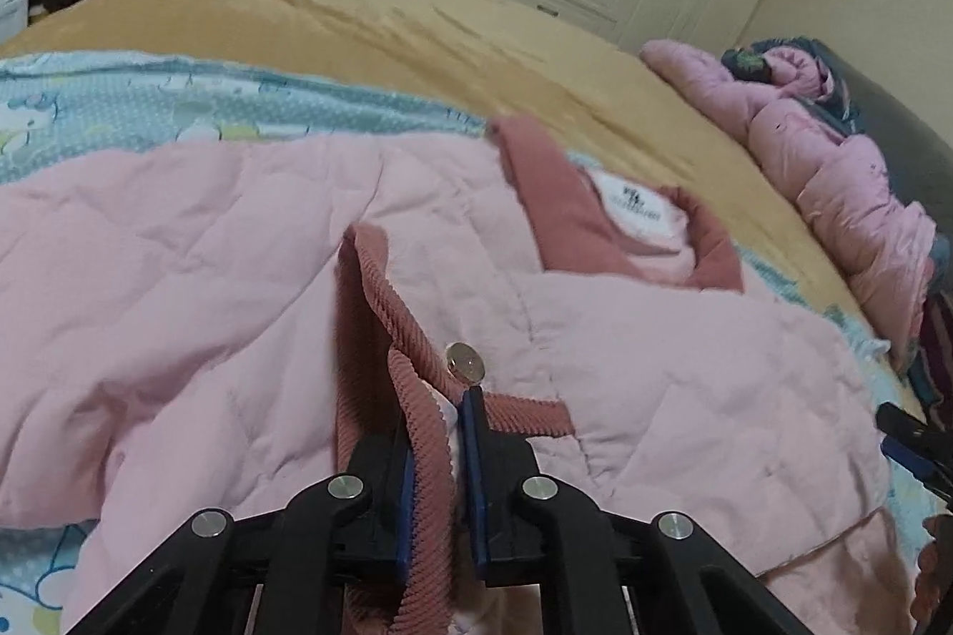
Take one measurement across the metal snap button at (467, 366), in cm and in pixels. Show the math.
True span ~ 1.6 cm
Edge pixels: (448, 346), (481, 380)
Apparent span = sqrt((481 - 448)**2 + (380 - 346)**2) = 47 px
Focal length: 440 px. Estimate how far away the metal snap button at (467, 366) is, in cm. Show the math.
Depth = focal length * true span / apparent span = 440 * 1.6 / 47 = 15.0 cm
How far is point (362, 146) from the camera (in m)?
0.23
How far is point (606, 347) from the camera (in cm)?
16.9
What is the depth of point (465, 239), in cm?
21.5
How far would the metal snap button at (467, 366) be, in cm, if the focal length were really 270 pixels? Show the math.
Depth = focal length * true span / apparent span = 270 * 1.6 / 47 = 9.2 cm
